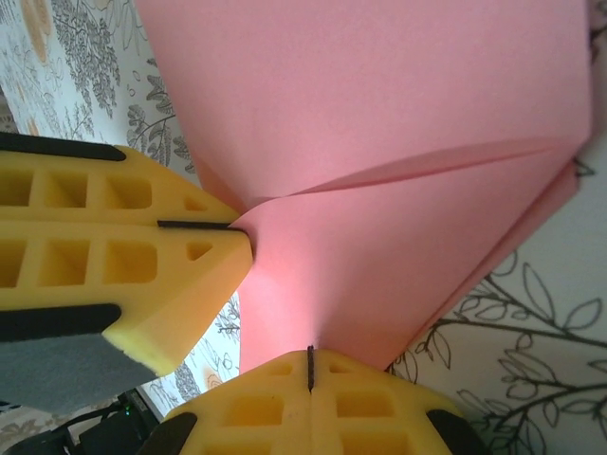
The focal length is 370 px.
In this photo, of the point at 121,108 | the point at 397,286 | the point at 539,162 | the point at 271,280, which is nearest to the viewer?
the point at 539,162

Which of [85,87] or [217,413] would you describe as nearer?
[217,413]

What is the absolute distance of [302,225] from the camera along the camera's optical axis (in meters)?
0.081

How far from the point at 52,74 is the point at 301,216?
9.26 inches

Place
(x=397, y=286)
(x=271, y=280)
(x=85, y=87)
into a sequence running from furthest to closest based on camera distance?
1. (x=85, y=87)
2. (x=271, y=280)
3. (x=397, y=286)

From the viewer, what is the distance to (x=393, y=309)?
0.069 m

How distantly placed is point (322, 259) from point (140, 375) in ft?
0.168

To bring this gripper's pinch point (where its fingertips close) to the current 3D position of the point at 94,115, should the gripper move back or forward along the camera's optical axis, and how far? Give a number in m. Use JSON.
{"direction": "forward", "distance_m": 0.091}

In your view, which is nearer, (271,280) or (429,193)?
(429,193)

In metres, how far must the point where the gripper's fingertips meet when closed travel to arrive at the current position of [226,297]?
0.028

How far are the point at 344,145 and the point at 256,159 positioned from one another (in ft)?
0.093

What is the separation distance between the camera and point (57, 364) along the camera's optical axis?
7.0cm

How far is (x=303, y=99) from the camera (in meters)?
0.070

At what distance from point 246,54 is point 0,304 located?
6.5cm

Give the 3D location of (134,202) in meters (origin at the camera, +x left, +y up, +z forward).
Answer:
(0.044, 0.006, 0.094)

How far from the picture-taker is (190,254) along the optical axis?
0.275 feet

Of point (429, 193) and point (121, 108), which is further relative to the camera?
point (121, 108)

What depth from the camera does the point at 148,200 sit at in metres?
0.093

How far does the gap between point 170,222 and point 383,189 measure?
50 mm

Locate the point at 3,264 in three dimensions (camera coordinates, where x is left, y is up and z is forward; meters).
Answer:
(0.059, -0.007, 0.071)

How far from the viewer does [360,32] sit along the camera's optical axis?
5.6cm

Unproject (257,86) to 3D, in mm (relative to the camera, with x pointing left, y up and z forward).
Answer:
(10, 30, 79)

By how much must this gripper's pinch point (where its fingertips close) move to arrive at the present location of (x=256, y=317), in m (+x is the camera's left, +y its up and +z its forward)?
(0.016, 0.009, 0.016)

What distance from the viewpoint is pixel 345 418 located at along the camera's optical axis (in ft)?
0.198

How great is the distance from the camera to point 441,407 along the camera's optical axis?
63 millimetres

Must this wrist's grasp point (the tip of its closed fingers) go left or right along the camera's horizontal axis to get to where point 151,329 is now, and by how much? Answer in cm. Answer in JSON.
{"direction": "left", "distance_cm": 3.2}
